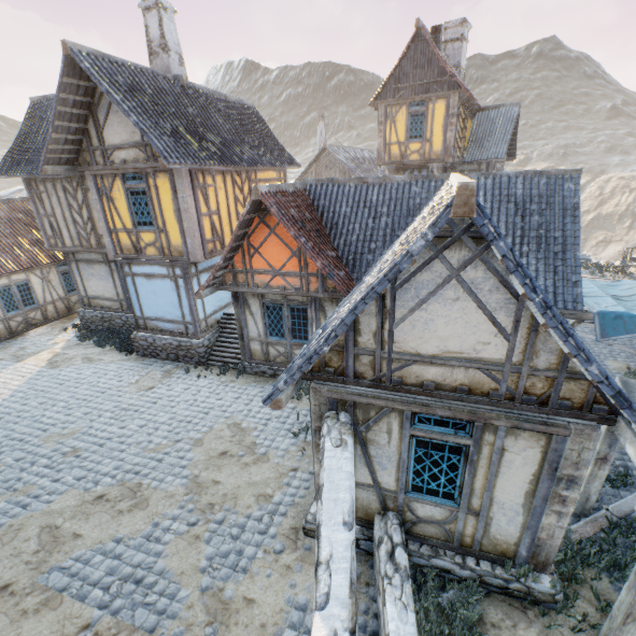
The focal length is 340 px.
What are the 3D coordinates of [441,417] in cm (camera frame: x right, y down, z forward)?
(185, 148, 509)

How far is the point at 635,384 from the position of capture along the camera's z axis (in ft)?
19.2

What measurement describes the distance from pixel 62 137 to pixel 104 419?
8822mm

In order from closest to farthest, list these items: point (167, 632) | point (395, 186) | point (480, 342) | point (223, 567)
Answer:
1. point (480, 342)
2. point (167, 632)
3. point (223, 567)
4. point (395, 186)

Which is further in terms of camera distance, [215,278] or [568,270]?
[215,278]

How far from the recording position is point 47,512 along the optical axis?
754 centimetres

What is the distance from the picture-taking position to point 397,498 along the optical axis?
598cm

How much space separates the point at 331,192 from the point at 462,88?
36.3 ft

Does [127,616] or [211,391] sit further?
[211,391]

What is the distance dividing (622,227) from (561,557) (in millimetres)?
65311

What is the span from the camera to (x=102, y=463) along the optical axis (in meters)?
8.83

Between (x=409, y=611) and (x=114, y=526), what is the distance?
6.08 meters

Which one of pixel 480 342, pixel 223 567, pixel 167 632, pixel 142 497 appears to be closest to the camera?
pixel 480 342

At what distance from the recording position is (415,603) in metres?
5.49

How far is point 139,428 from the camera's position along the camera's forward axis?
32.9ft

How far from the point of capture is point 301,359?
16.4 ft

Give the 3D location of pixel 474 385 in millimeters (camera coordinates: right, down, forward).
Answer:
(2272, 992, 4965)

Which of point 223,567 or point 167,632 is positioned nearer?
point 167,632

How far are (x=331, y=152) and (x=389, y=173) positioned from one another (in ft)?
37.9

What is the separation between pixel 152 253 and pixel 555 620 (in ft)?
46.1

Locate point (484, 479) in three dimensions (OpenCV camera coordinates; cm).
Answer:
(259, 251, 525)

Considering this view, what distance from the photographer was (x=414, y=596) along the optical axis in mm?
5603

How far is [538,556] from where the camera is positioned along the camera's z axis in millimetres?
5467
